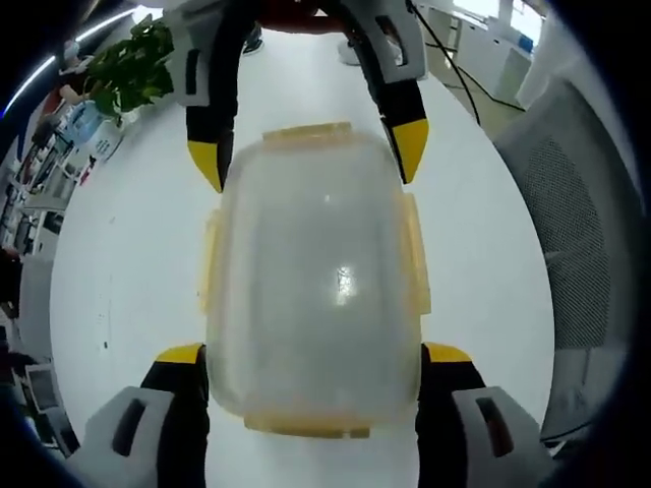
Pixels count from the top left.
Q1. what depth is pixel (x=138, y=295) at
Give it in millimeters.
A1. approximately 187 millimeters

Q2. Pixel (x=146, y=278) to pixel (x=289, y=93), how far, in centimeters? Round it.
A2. approximately 32 centimeters

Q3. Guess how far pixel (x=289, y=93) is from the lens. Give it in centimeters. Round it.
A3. approximately 26 centimeters

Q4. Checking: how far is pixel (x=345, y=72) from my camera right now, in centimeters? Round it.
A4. approximately 27 centimeters

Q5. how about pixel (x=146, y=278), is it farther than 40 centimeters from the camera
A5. no

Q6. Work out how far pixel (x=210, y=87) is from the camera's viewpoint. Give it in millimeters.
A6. approximately 78 millimeters

